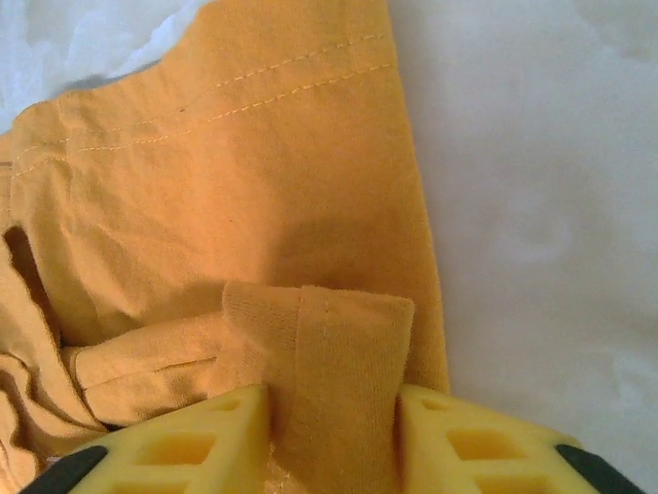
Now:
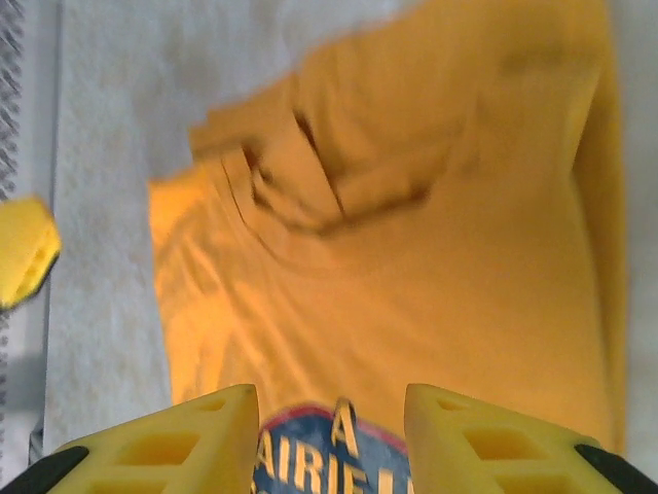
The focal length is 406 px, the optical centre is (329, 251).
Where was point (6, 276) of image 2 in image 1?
out of view
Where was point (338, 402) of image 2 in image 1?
out of view
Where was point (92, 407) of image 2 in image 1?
out of view
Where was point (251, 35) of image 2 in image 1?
out of view
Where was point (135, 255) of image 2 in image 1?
out of view
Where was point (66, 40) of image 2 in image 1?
out of view
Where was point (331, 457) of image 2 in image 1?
out of view
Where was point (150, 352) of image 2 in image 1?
out of view
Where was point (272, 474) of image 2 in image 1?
out of view
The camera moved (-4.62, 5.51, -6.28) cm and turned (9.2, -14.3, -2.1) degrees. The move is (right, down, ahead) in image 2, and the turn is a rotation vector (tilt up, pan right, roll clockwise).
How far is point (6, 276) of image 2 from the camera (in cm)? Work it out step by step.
Match in image 1: out of view, so can't triangulate
Depth by eye ~ 21.5 cm
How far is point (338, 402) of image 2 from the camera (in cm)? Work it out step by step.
Match in image 1: out of view, so can't triangulate
Depth by eye ~ 19.0 cm
